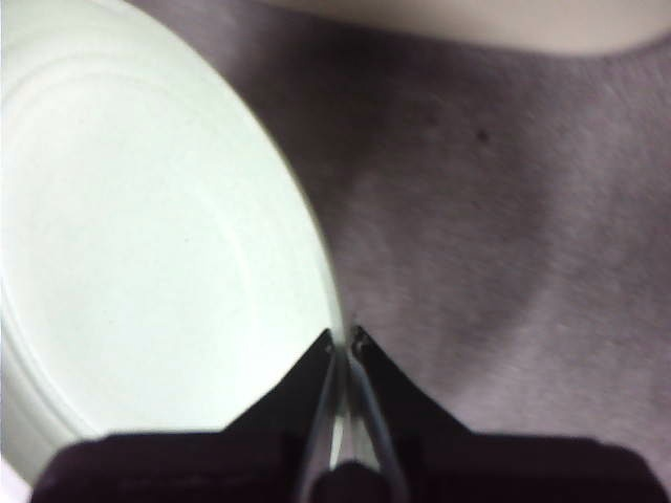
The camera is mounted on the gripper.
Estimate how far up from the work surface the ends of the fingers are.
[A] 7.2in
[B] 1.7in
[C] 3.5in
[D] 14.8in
C
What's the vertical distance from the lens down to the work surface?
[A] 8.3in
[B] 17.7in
A
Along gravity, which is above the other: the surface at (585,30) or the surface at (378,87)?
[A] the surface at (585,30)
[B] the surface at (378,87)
A
